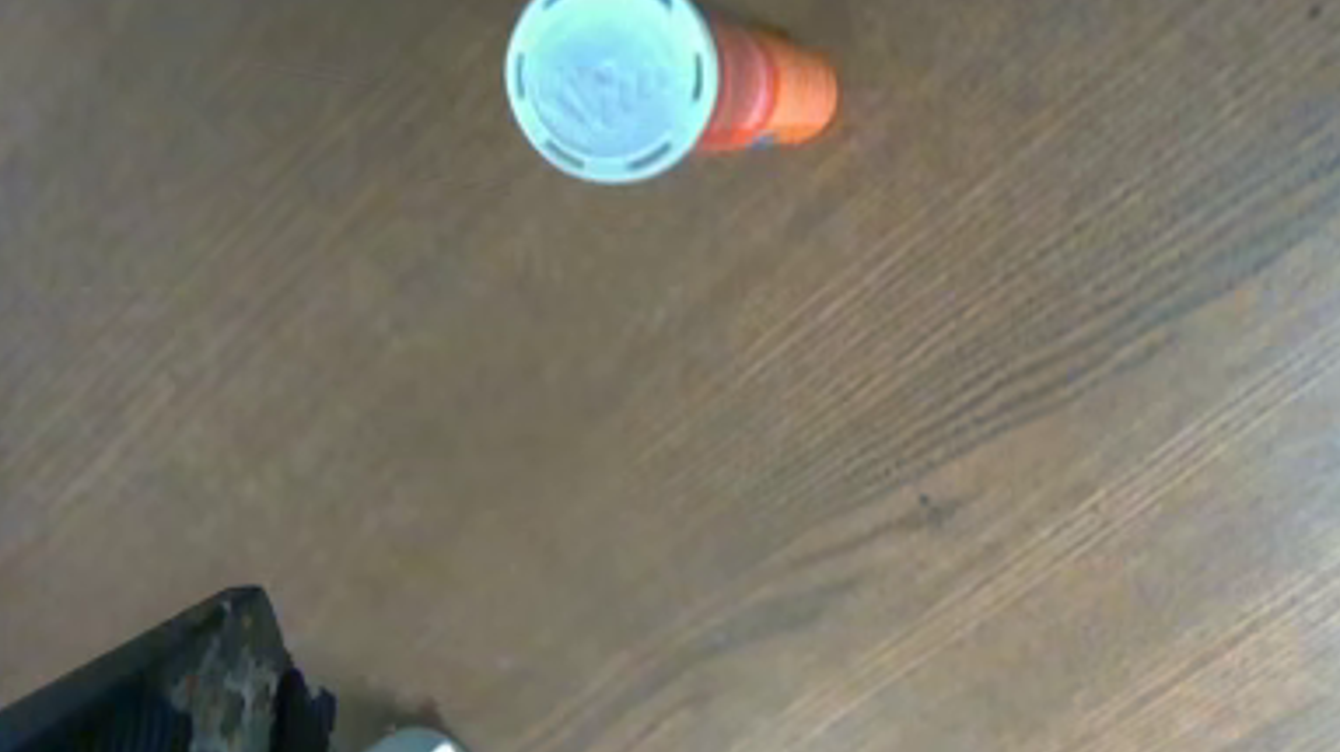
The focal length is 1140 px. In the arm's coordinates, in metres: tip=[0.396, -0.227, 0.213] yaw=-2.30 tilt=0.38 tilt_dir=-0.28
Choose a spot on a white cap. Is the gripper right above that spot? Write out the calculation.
White cap: at (614, 61)
Spot straight below the gripper: (974, 295)
Gap right in the image ≈ -0.051 m
Gap up in the image ≈ 0.054 m
Image right, in the arm's axes = (cos(yaw), sin(yaw)) = (cos(-2.30), sin(-2.30)) = (-0.666, -0.746)
Image up, in the arm's axes = (-sin(yaw), cos(yaw)) = (0.746, -0.666)
Move = gap right × image right + gap up × image up = -0.051 × (-0.666, -0.746) + 0.054 × (0.746, -0.666) = (0.074, 0.002) m
Target = tip + move = (0.396, -0.227) + (0.074, 0.002) = (0.470, -0.225) m
Length of the move = √(0.074² + 0.002²) = 0.074 m
Lined up (within 0.02 m)? 0.074 ≥ 0.02, so no
